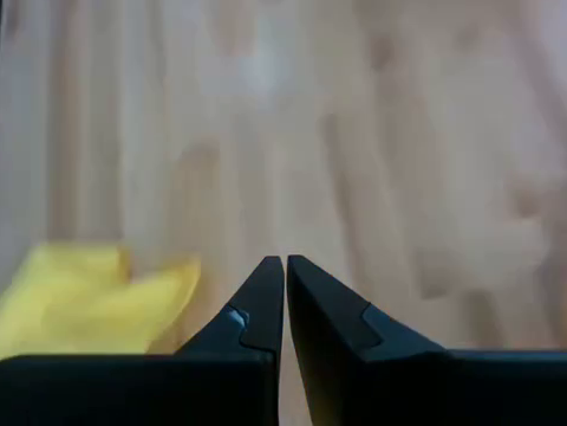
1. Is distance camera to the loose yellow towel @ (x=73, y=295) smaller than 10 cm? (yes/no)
no
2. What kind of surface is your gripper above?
A light wooden surface, probably a tabletop
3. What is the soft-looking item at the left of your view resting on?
The yellow cloth-like item is resting on a wooden surface.
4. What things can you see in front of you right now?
I can see a yellow cloth-like item, a wooden surface, and the dark fingers of my gripper.
